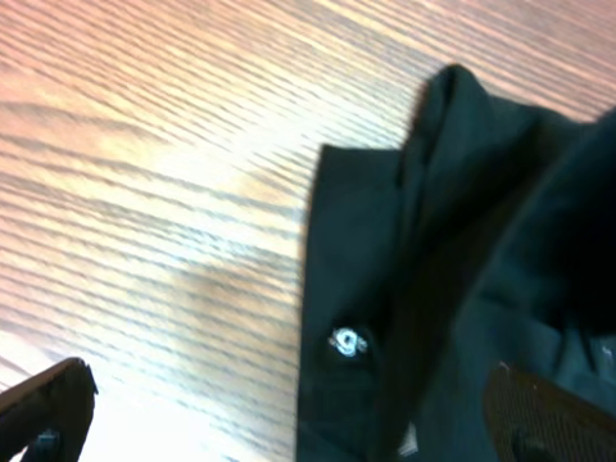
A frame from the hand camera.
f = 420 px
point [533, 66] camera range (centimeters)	21
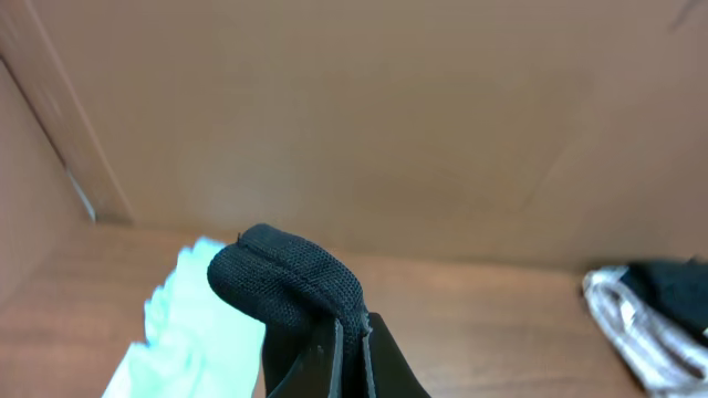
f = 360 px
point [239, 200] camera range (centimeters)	71
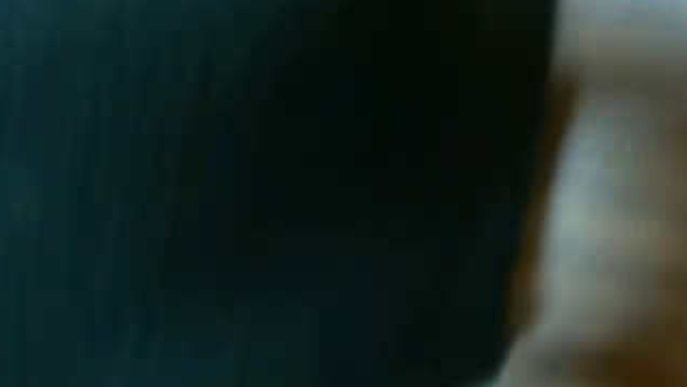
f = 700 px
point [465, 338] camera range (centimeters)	10
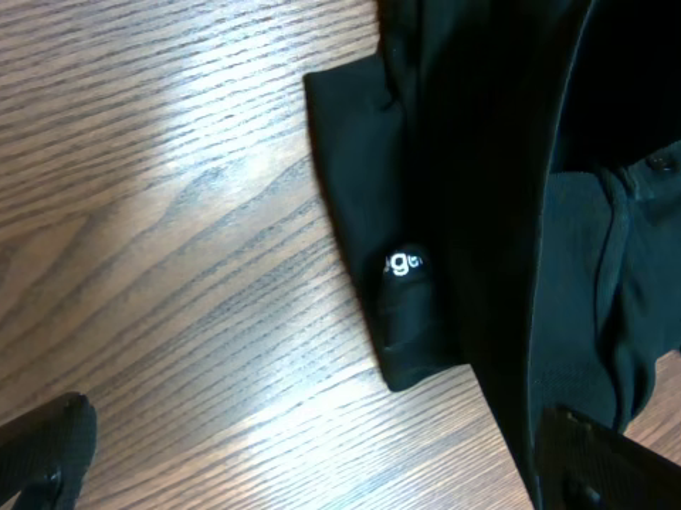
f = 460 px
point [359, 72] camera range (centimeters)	21
